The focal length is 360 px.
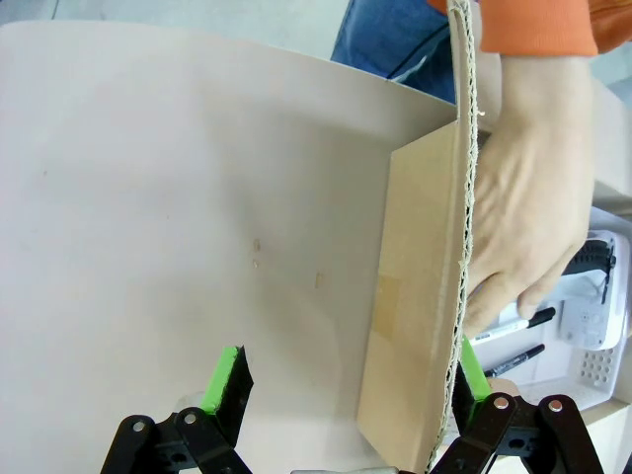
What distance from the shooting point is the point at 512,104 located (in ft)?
0.600

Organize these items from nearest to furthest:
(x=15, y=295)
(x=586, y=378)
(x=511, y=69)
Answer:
(x=511, y=69), (x=15, y=295), (x=586, y=378)

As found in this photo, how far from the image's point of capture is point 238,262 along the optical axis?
0.886 ft

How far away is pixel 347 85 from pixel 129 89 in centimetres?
18.5

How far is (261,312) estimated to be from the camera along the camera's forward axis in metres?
0.275

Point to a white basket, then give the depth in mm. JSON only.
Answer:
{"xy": [604, 368], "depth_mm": 321}

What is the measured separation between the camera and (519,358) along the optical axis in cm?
33.7

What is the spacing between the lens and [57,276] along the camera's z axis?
0.232 m

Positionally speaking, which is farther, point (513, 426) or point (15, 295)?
point (15, 295)

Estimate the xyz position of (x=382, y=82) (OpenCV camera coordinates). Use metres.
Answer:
(0.061, -0.146, 0.301)

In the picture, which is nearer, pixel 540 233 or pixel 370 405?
pixel 540 233

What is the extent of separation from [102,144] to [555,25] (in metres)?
0.322

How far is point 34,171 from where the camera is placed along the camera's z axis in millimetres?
225

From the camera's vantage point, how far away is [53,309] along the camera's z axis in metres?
0.230

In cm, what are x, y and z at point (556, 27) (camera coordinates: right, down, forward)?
(13.6, -12.1, 14.2)

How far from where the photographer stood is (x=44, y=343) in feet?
0.745

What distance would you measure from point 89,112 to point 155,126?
62 mm

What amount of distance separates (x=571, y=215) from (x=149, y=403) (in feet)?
1.099
